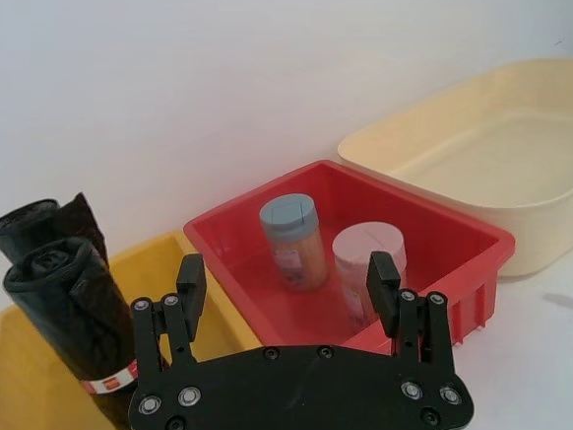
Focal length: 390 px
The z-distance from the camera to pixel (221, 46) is 41.3 cm.
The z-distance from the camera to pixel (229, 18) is 40.8 cm.
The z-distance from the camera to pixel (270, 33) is 43.2 cm.
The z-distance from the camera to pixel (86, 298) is 18.3 cm.
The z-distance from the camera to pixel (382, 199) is 36.5 cm.
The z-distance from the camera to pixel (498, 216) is 28.9 cm.
